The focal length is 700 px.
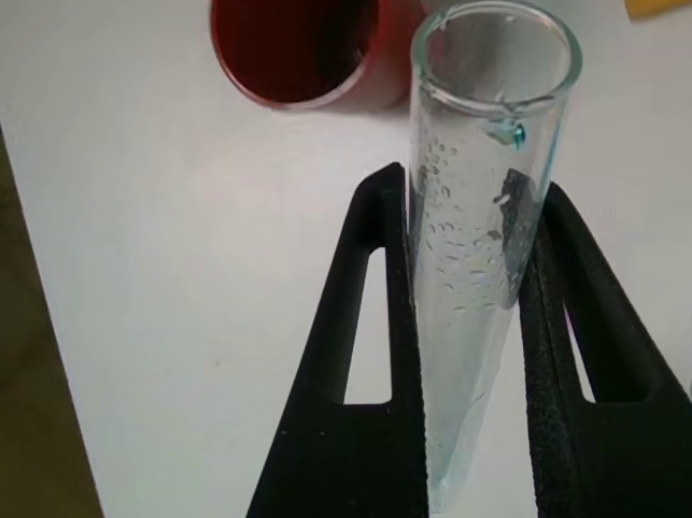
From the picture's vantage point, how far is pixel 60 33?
0.450 m

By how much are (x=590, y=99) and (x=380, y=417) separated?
29.2cm

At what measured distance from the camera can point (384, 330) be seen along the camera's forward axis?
1.265 ft

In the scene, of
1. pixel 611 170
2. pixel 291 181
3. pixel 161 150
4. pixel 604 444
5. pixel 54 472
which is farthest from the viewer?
pixel 54 472

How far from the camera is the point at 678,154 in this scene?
319 mm

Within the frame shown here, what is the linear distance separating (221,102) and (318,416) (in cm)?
35.3

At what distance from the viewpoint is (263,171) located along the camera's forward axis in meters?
0.406

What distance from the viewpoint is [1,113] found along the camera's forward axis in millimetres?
475

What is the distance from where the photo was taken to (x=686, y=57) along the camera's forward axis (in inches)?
12.30

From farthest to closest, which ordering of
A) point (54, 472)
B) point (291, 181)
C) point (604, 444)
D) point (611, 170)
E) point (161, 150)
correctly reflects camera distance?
point (54, 472), point (161, 150), point (291, 181), point (611, 170), point (604, 444)

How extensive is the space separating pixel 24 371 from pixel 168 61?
131.1 centimetres

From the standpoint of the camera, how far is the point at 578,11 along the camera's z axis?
0.328 metres

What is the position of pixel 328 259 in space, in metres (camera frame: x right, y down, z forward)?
(-0.008, 0.000, 0.396)

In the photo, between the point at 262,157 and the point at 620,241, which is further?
the point at 262,157

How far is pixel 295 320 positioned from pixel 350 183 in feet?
0.285

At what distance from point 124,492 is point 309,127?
26.9 cm

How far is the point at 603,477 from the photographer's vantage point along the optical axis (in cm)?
7.1

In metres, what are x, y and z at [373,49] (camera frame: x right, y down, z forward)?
(0.012, -0.084, 0.275)

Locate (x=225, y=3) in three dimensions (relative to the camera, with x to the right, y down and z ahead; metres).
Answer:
(-0.051, -0.111, 0.299)

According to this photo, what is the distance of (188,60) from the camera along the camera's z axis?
41.6cm

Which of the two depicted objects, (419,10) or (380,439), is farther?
(419,10)

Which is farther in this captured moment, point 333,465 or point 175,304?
point 175,304

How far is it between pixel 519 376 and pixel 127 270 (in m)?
0.250
